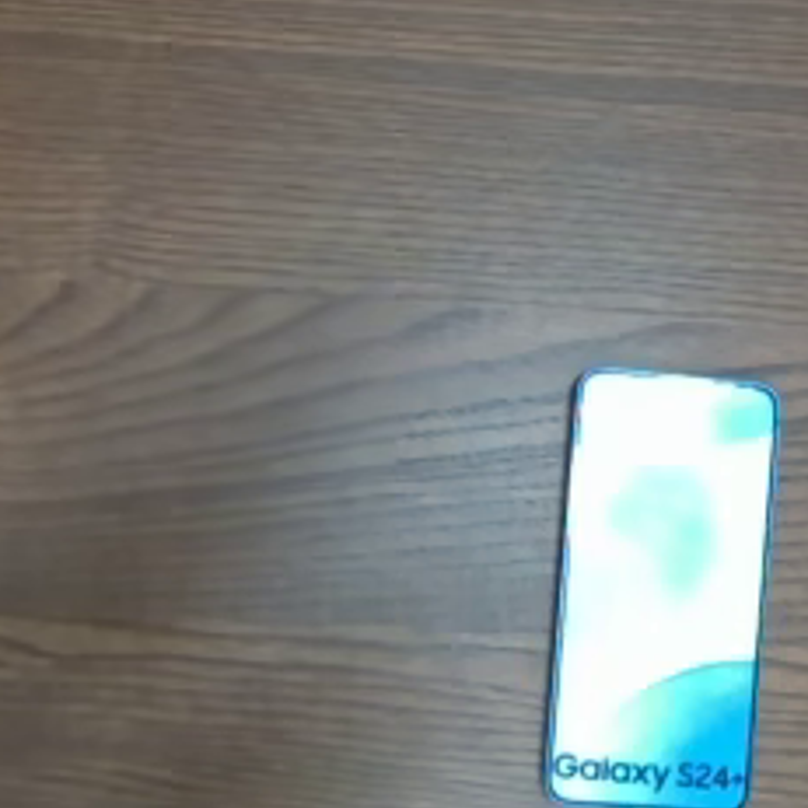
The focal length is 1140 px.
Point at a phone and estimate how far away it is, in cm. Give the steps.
Pixel: (669, 459)
Edge pixels: (562, 585), (764, 601)
Size in pixels = sqrt((764 - 562)^2 + (601 - 585)^2) = 203 px
Real size ≈ 7.5 cm
Depth = focal length * real size / size in pixels = 1140 * 7.5 / 203 = 42.1 cm
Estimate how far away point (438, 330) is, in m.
0.417
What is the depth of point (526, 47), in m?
0.423
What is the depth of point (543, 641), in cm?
41.6
